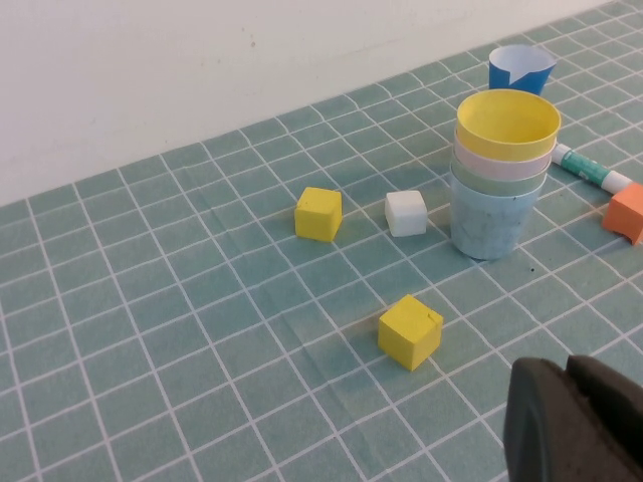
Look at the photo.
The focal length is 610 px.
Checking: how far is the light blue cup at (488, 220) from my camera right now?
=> Roughly 50.8 centimetres from the viewpoint.
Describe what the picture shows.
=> A grid-patterned surface holds a stack of colourful cups, a separate blue cup, several small blocks and a green and white object, with part of a dark gripper at the bottom right.
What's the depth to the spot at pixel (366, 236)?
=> Maybe 59.0 centimetres.
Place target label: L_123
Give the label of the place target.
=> L_123
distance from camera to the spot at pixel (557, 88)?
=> Roughly 77.9 centimetres from the viewpoint.
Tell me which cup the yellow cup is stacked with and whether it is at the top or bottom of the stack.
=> The yellow cup is at the top of a stack, above a pink cup.
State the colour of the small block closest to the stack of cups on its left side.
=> The block is white.
